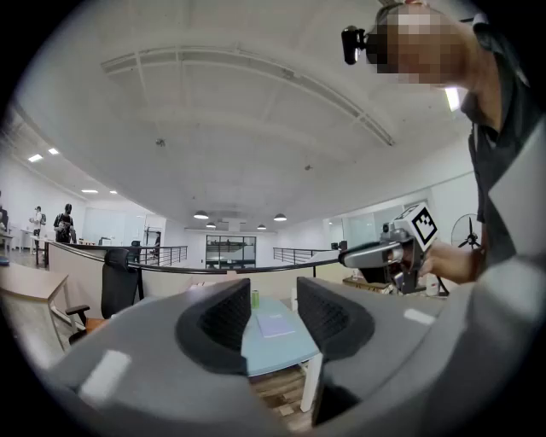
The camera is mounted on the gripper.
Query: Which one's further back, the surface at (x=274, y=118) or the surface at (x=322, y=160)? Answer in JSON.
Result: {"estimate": "surface at (x=322, y=160)"}
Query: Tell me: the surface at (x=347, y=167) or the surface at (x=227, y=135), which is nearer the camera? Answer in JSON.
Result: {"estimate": "surface at (x=227, y=135)"}
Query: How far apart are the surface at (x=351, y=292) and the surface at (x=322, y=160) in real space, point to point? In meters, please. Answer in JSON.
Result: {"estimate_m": 3.94}
